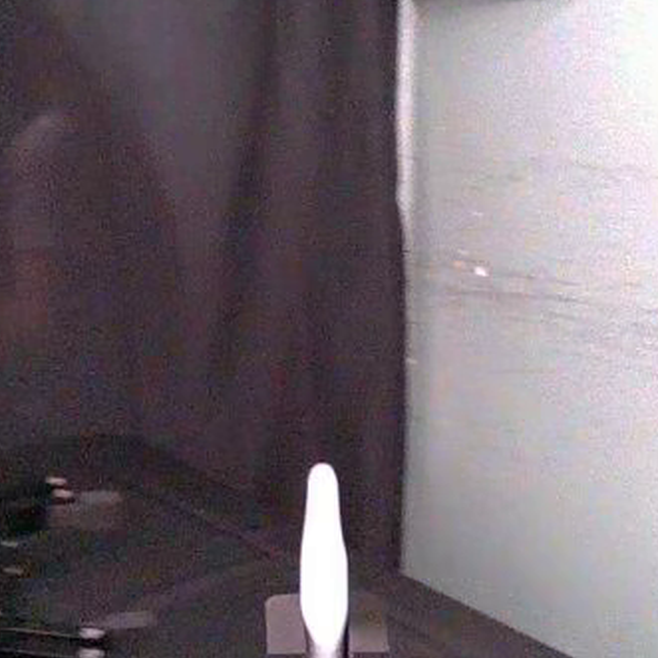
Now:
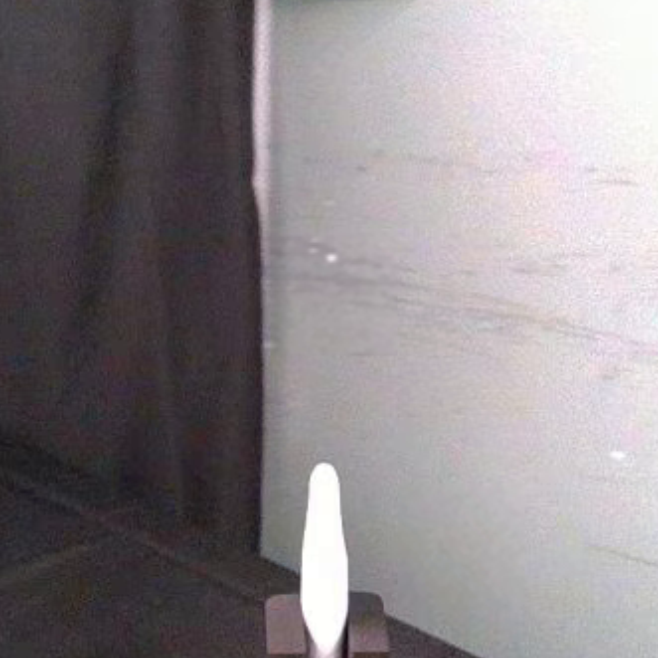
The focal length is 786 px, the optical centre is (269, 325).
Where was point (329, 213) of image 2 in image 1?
[476, 224]
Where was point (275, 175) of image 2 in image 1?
[420, 187]
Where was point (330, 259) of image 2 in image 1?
[479, 272]
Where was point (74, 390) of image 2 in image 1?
[217, 404]
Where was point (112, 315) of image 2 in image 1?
[254, 329]
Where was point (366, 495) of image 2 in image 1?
[516, 518]
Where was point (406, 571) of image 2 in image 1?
[560, 599]
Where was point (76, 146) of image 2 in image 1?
[221, 162]
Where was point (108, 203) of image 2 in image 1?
[251, 218]
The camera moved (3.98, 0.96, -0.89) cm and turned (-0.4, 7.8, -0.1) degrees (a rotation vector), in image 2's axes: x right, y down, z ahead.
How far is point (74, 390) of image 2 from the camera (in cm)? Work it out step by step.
In image 1: (217, 404)
Lens distortion: small
Without the rotation = (217, 404) rotated by (0.4, -7.8, 0.1) degrees = (108, 400)
Disparity in x = 108 - 74 = 34 px
Pixels from centre = 108 - 269 = -161 px
Depth = (focal length * move right - pixels from centre * move ahead) / disparity = (786 * 3.98 - (-161) * (-0.89)) / 34 = (3128.28 - 143.29) / 34 = 2984.99 / 34 = 87.8 cm
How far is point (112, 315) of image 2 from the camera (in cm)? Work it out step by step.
In image 1: (254, 329)
Lens distortion: small
Without the rotation = (254, 329) rotated by (0.4, -7.8, 0.1) degrees = (146, 323)
Disparity in x = 146 - 112 = 34 px
Pixels from centre = 146 - 269 = -123 px
Depth = (focal length * move right - pixels from centre * move ahead) / disparity = (786 * 3.98 - (-123) * (-0.89)) / 34 = (3128.28 - 109.47) / 34 = 3018.81 / 34 = 88.8 cm
